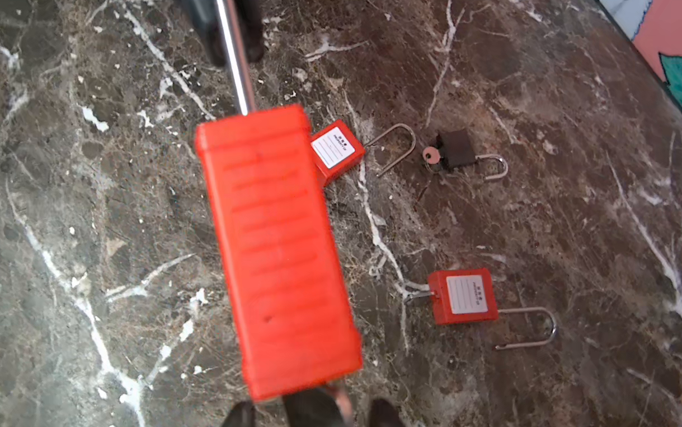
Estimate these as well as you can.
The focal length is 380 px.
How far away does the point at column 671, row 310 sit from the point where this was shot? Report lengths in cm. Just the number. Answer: 36.7
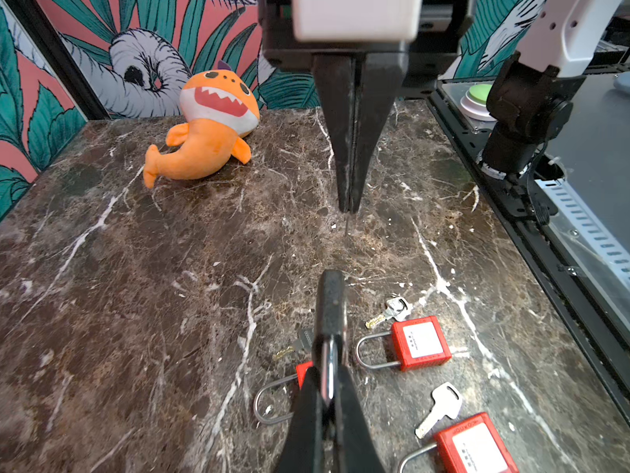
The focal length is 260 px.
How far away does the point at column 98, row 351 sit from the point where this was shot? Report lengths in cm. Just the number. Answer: 28.5
